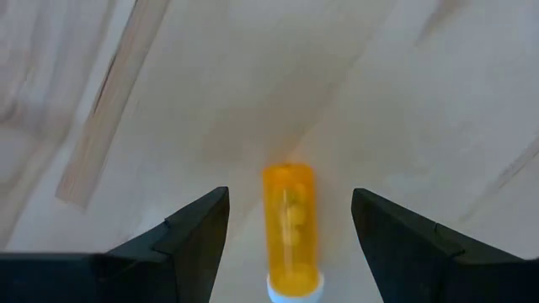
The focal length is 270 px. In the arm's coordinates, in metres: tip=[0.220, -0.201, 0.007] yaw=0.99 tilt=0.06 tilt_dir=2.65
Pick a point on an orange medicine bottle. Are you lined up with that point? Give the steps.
Orange medicine bottle: pixel (295, 277)
Where the gripper would land: (293, 181)
Gap right in the picture ≈ 0.001 m
Gap up in the picture ≈ -0.045 m
Picture right, in the arm's axes = (cos(yaw), sin(yaw)) = (cos(0.99), sin(0.99)) = (0.549, 0.836)
Picture up, in the arm's axes = (-sin(yaw), cos(yaw)) = (-0.836, 0.549)
Move = gap right × picture right + gap up × picture up = 0.001 × (0.549, 0.836) + (-0.045) × (-0.836, 0.549) = (0.038, -0.024) m
New position = tip + move = (0.220, -0.201) + (0.038, -0.024) = (0.258, -0.225) m
Distance to move = √(0.038² + (-0.024)²) = 0.045 m
Lined up (within 0.02 m)? 0.045 ≥ 0.02, so no
